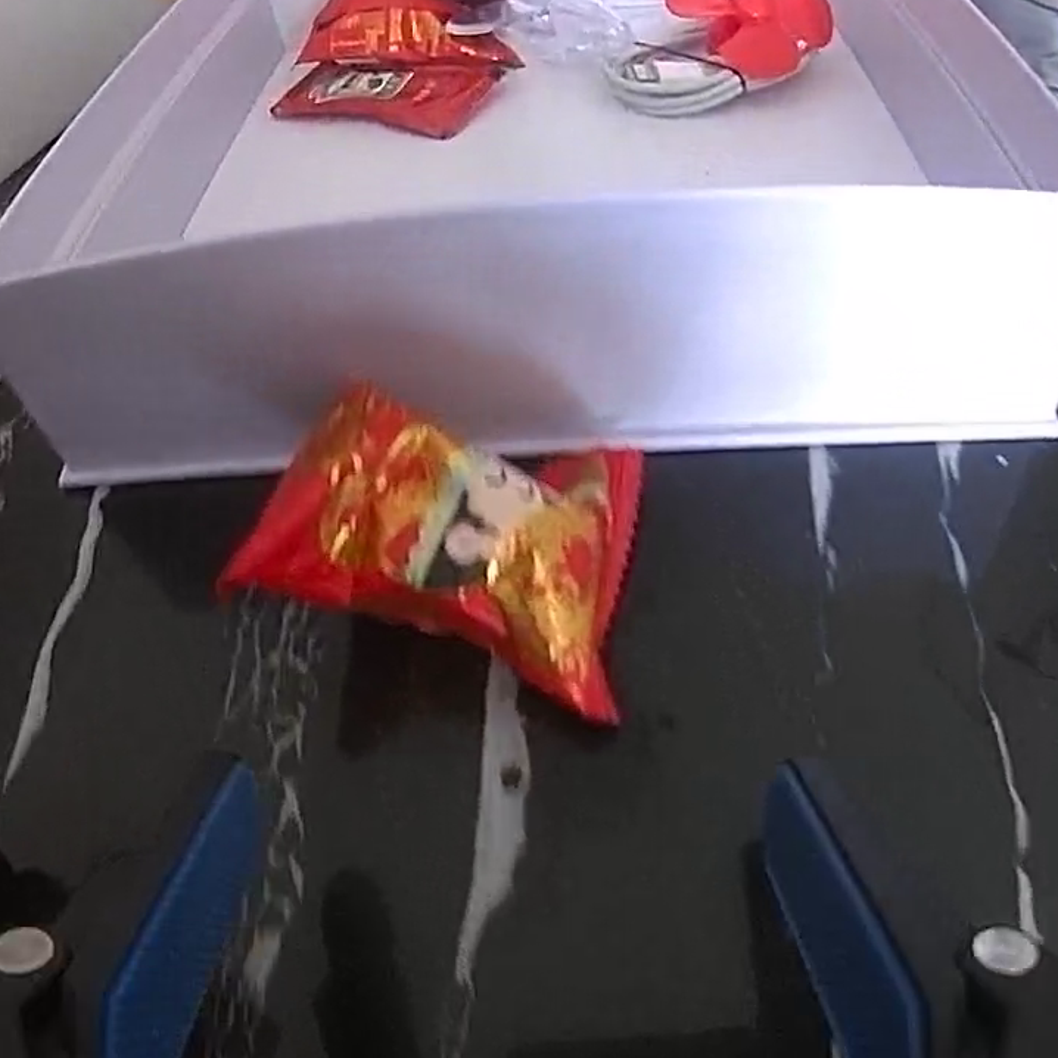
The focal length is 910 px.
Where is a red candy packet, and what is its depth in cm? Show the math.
Position in the image: (386, 520)
Edge pixels: (287, 473), (621, 588)
Span in the image = √((621 − 287)² + (588 − 473)²) = 353 px
True span ≈ 5.8 cm
Depth = focal length × true span ÷ span in the image = 910 × 5.8 ÷ 353 = 15.0 cm
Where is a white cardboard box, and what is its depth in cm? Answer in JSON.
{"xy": [870, 248], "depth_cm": 13.7}
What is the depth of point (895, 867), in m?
0.086
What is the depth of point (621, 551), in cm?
15.8
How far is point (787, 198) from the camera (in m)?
0.131
